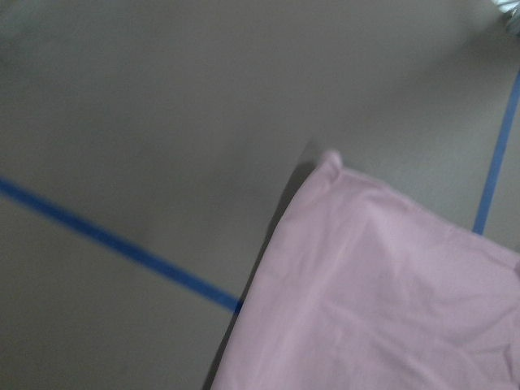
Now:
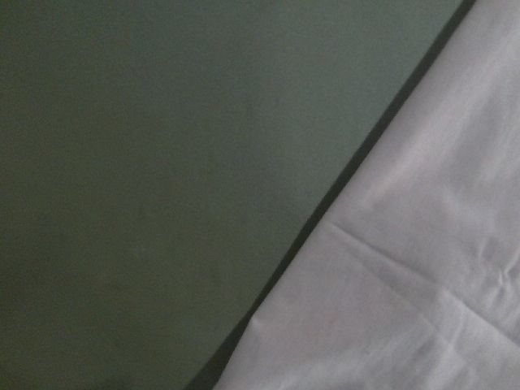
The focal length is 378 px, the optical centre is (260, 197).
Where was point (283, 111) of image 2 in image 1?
out of view
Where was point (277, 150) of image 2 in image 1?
out of view
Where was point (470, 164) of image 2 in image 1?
out of view
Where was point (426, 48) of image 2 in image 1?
out of view
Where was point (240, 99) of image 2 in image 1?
out of view
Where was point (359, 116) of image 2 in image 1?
out of view
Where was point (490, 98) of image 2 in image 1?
out of view
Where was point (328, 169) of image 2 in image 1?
out of view
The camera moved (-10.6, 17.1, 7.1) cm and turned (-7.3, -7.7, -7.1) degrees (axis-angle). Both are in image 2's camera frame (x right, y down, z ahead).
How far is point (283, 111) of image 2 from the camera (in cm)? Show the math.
Match in image 1: out of view, so can't triangulate
Depth by eye ≈ 17.4 cm
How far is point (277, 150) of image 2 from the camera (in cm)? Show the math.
Match in image 1: out of view, so can't triangulate
Depth by eye ≈ 17.3 cm
